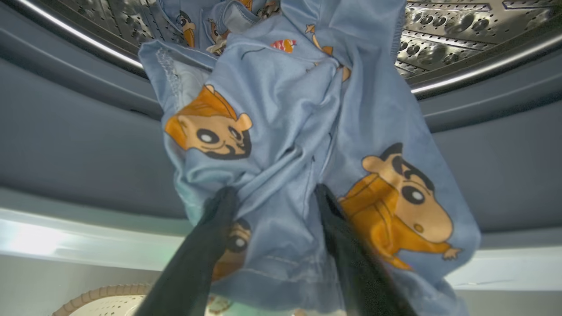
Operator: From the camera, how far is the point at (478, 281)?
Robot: Close to 124 mm.
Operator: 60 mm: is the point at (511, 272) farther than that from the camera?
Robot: yes
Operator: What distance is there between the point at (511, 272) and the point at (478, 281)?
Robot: The distance is about 18 mm.
